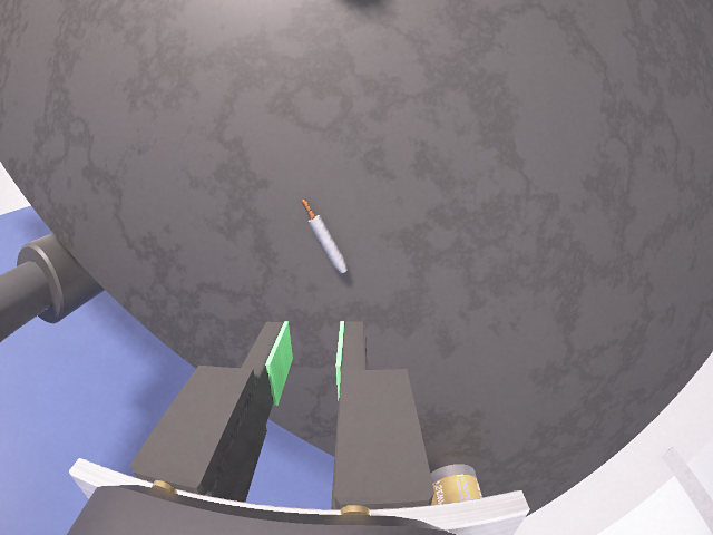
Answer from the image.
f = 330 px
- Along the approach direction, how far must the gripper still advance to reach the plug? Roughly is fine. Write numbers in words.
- nine centimetres
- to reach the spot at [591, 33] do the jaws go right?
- yes
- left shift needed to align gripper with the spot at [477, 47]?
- no
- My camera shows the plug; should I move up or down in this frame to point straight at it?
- up
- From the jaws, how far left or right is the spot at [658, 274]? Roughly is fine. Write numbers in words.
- right: thirty-one centimetres
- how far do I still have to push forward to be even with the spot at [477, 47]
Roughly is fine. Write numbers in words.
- nine centimetres
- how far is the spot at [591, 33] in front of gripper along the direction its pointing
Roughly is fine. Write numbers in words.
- nine centimetres
